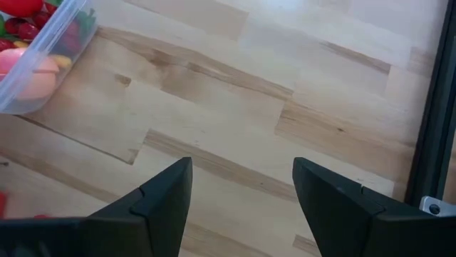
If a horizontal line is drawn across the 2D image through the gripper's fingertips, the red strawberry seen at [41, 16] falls above it.
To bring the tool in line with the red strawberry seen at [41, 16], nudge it left.
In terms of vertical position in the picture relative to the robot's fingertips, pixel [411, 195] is further down.
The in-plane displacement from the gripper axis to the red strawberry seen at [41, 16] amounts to 21.9cm left and 8.1cm up.
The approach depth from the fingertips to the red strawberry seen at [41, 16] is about 18.8cm.
